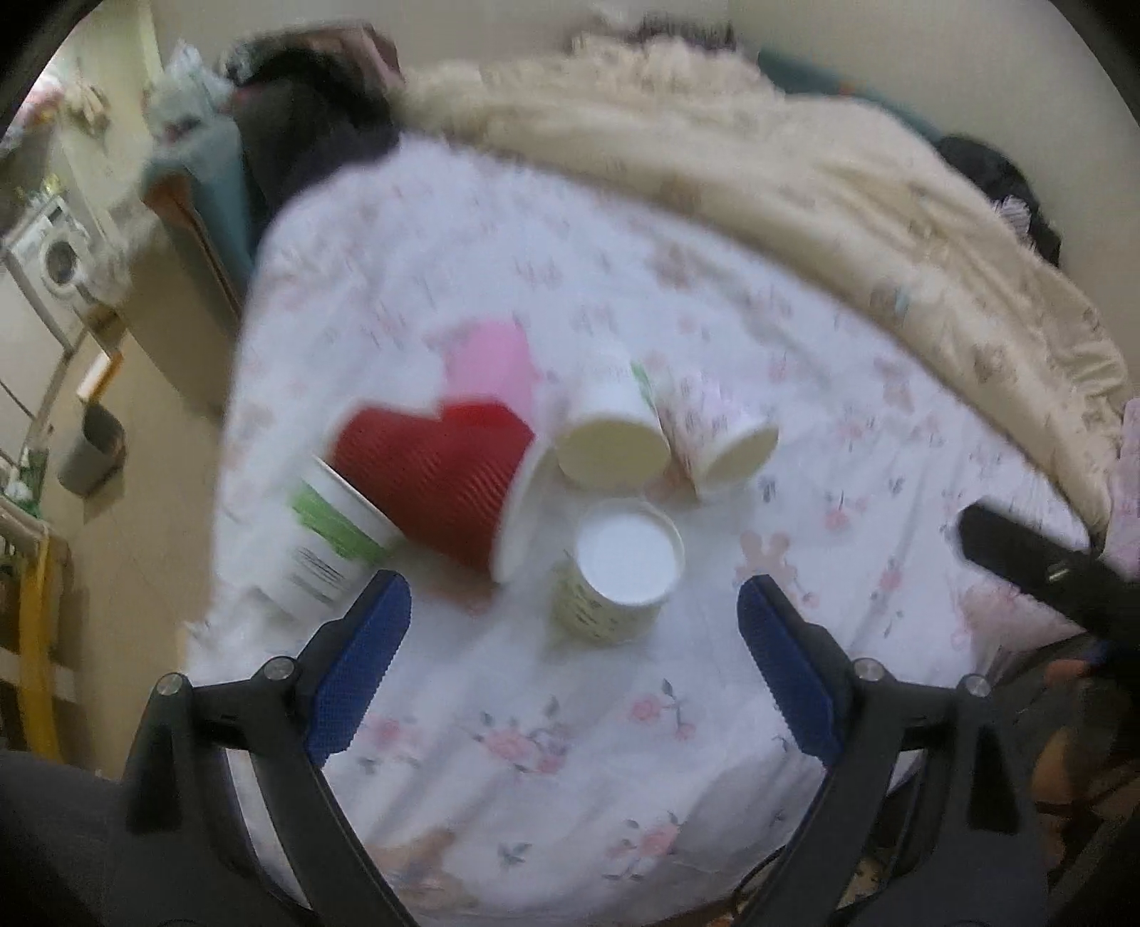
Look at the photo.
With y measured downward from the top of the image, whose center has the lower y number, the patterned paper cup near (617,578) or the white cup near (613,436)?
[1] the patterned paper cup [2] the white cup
[2] the white cup
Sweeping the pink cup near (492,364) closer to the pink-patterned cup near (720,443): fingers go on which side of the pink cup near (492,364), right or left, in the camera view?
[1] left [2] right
[1] left
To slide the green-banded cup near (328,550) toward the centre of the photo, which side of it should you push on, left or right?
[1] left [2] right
[1] left
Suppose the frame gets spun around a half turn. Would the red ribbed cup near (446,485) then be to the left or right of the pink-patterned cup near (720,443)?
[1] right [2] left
[1] right
